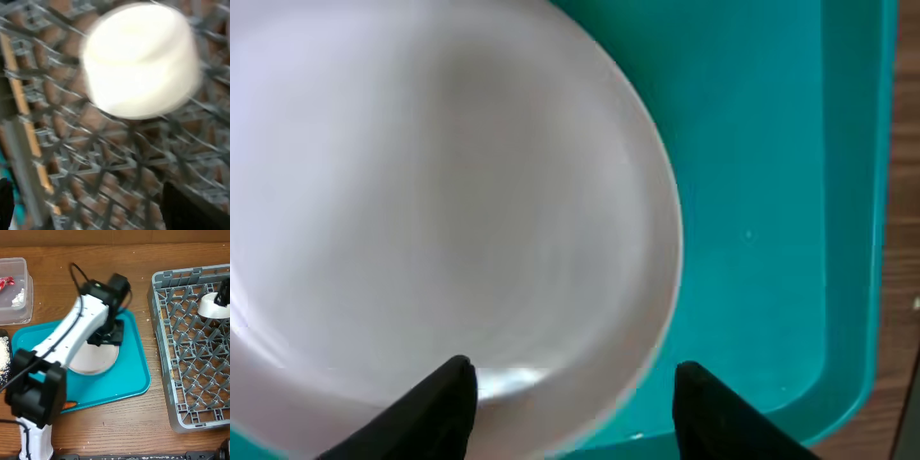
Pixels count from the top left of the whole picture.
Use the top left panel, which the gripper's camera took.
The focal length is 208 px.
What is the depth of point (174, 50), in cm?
16.6
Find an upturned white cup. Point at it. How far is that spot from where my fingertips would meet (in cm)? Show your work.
Where the fingertips would meet: at (86, 190), depth ≈ 9.5 cm
Upturned white cup: at (141, 60), depth ≈ 17.2 cm
Ahead = object depth - fingertip depth = 17.2 - 9.5 = 7.7 cm
Right of the fingertips ≈ 4.5 cm
Down from the fingertips ≈ -7.9 cm
Distance = sqrt(ahead^2 + right^2 + down^2) = sqrt(7.7^2 + 4.5^2 + (-7.9)^2) = 11.9 cm
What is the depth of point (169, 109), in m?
0.189
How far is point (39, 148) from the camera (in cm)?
32.7
